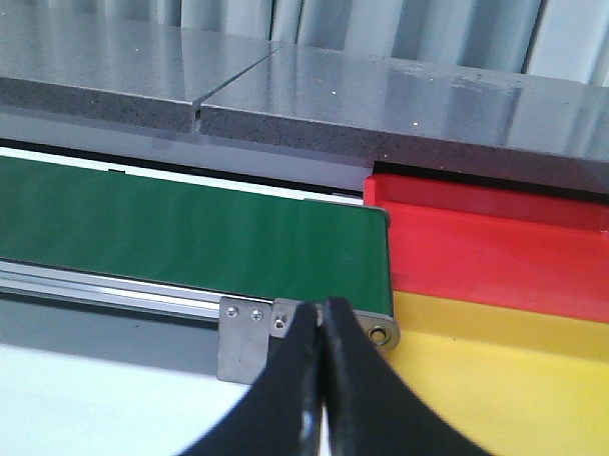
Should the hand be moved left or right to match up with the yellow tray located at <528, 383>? right
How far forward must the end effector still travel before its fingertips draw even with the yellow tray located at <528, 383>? approximately 19.6cm
